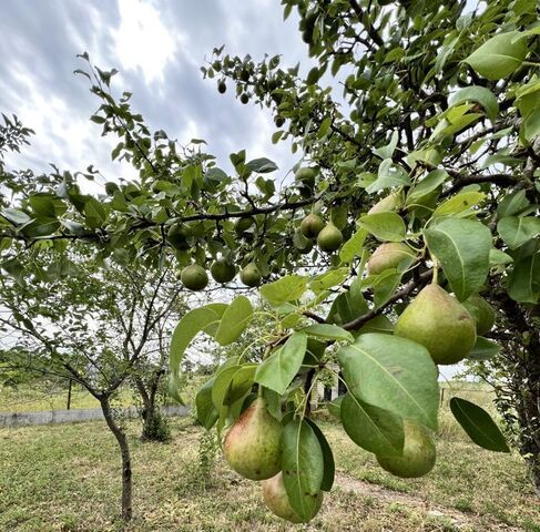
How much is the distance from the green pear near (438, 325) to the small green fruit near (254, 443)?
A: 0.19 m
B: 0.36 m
A: 0.19 m
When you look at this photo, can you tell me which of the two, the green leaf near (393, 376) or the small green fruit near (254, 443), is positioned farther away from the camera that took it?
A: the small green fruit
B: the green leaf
A: the small green fruit
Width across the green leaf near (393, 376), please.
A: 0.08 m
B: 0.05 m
B: 0.05 m
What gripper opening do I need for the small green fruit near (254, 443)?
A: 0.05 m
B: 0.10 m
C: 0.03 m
A: 0.05 m
